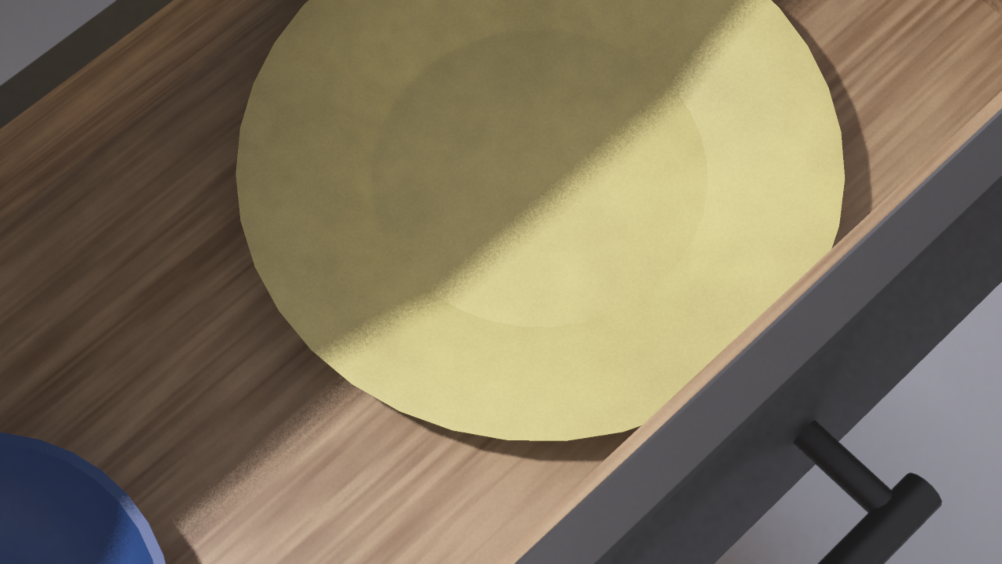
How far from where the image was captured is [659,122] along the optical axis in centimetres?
51.3

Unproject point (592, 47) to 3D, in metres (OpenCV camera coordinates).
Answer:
(0.030, -0.075, 0.525)

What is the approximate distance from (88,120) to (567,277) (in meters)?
0.155

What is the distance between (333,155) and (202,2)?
0.203ft

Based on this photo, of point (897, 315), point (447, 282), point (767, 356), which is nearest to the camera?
point (767, 356)

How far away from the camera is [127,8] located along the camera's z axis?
0.363 meters

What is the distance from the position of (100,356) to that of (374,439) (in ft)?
0.285

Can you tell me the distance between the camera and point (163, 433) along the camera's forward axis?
1.564 ft

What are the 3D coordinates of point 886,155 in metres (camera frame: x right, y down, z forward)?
(0.121, -0.040, 0.511)

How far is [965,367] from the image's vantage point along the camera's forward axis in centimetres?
82.9

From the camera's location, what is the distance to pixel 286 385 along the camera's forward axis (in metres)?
0.482

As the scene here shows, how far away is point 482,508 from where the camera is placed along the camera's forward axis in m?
0.466

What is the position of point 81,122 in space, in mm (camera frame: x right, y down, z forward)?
(-129, -49, 501)

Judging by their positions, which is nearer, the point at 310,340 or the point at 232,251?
the point at 310,340

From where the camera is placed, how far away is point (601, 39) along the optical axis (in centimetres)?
52.6

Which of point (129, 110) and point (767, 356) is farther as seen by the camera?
point (129, 110)

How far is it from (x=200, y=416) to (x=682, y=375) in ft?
0.462

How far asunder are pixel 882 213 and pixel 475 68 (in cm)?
18.0

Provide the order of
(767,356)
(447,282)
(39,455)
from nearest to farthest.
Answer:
(767,356), (39,455), (447,282)

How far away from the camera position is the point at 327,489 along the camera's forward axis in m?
0.469

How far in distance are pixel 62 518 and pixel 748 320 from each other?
0.203 m

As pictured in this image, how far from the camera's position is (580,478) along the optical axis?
469 mm
